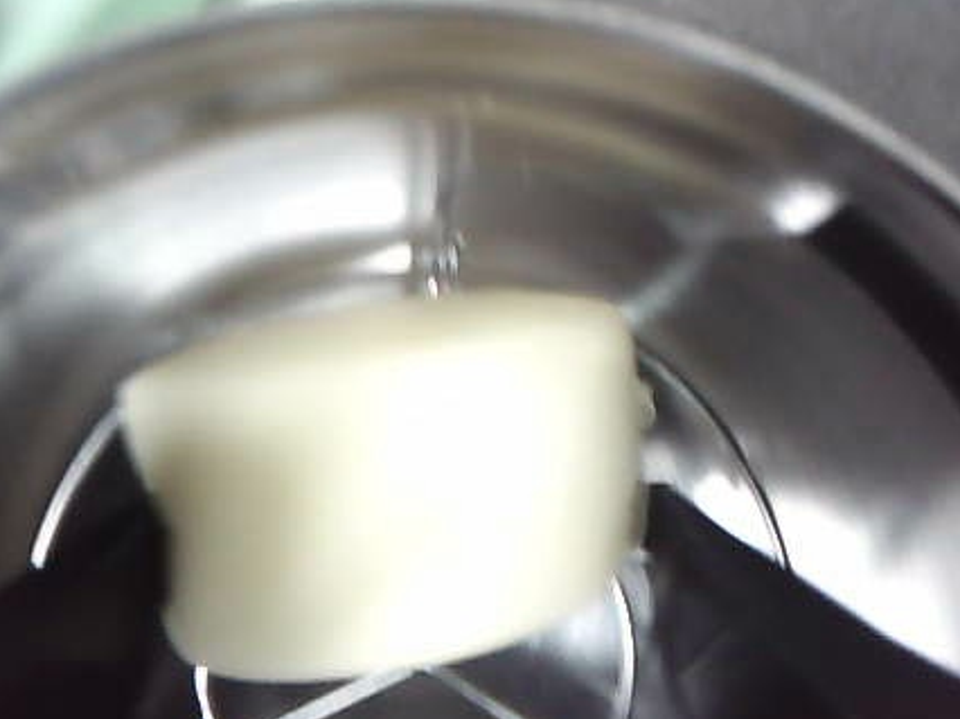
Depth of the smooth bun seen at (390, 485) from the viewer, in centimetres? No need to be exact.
Approx. 10 cm
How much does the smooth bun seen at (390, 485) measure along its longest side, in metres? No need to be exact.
Approx. 0.05 m
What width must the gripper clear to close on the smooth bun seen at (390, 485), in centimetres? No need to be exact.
Approx. 4 cm
